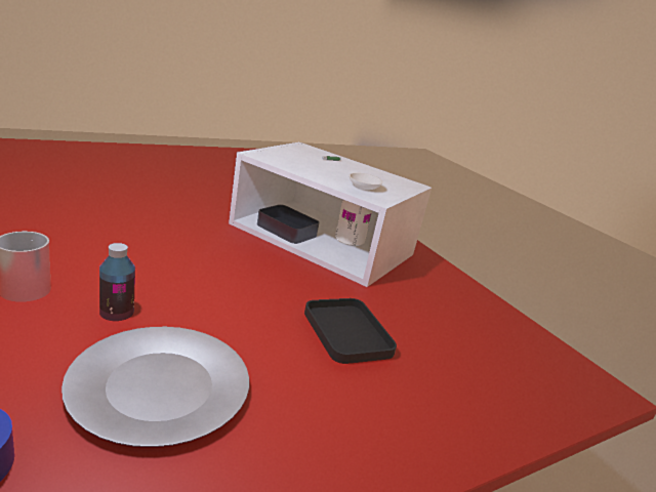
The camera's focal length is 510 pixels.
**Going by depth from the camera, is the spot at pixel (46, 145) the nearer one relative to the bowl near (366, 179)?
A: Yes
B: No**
B

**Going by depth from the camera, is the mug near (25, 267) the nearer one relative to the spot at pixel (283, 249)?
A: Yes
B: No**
A

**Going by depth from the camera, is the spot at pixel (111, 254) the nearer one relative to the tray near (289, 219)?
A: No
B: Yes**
B

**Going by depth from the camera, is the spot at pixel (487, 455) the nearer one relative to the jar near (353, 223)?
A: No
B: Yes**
B

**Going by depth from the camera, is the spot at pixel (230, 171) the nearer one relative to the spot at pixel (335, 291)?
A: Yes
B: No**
B

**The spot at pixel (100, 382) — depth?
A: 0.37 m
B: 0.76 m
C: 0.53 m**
B

